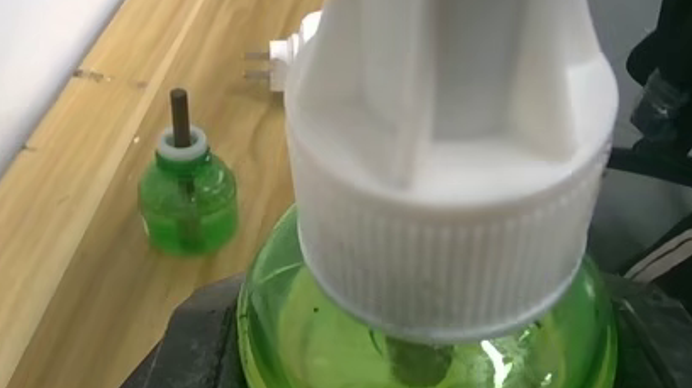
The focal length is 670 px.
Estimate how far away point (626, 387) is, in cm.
7.2
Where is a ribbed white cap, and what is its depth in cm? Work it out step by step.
Pixel: (465, 187)
Edges: (287, 88), (614, 88)
Size in pixels = 614 - 287 = 327 px
Physical size ≈ 2.8 cm
Distance = focal length · physical size / size in pixels = 670 · 2.8 / 327 = 5.7 cm
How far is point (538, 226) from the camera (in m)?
0.056
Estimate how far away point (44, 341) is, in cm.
27.1
